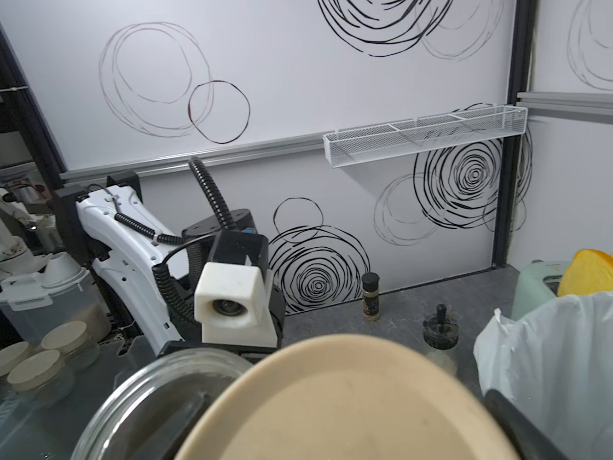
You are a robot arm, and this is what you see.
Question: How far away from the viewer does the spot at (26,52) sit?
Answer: 62.4 cm

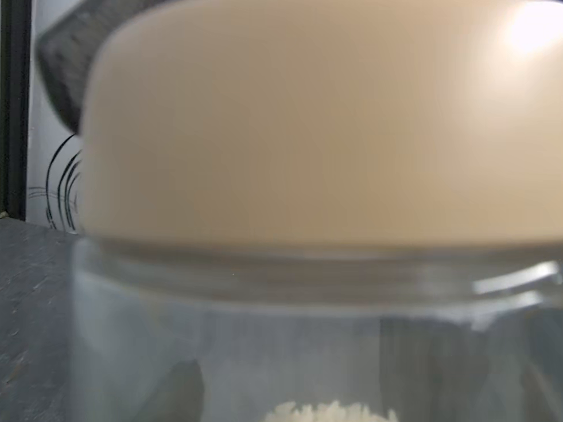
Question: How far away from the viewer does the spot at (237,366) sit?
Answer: 7.2 cm

